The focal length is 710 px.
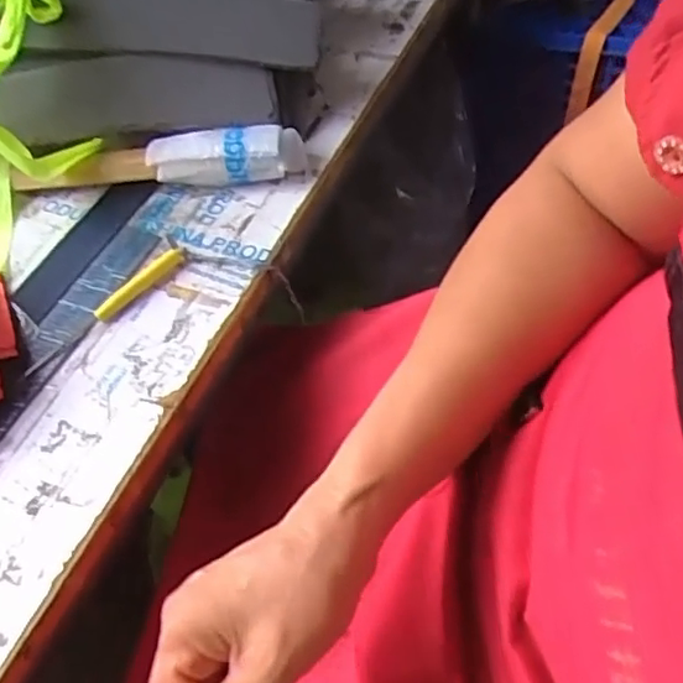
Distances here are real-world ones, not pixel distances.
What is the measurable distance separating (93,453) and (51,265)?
0.173 metres

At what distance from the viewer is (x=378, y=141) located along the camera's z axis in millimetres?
801

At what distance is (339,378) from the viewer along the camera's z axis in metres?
0.523

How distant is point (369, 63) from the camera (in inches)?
25.50

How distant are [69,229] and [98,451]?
20.5 cm

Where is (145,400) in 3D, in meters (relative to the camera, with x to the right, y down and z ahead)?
(-0.124, 0.037, 0.450)

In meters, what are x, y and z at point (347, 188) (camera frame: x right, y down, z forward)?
(0.007, -0.179, 0.834)

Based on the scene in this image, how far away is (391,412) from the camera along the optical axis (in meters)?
0.326

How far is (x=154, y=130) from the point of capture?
56.5 centimetres

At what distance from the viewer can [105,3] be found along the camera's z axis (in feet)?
1.819

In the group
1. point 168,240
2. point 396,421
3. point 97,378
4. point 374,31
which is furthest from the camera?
point 374,31

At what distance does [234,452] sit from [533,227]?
31.1cm

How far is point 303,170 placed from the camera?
1.856 feet

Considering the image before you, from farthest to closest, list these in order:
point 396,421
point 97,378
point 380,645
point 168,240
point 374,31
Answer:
point 374,31 > point 168,240 > point 97,378 > point 380,645 > point 396,421

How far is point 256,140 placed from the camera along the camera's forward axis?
1.767ft

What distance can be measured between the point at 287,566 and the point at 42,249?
1.182 feet

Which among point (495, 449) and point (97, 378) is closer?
point (495, 449)

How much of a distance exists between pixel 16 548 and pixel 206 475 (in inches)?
7.58

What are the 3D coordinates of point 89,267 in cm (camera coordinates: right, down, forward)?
(-18.4, -5.4, 51.9)

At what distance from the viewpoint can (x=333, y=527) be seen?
0.299 meters

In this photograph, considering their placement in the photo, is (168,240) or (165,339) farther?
(168,240)

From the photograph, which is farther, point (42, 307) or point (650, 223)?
point (42, 307)

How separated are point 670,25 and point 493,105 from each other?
0.654 meters
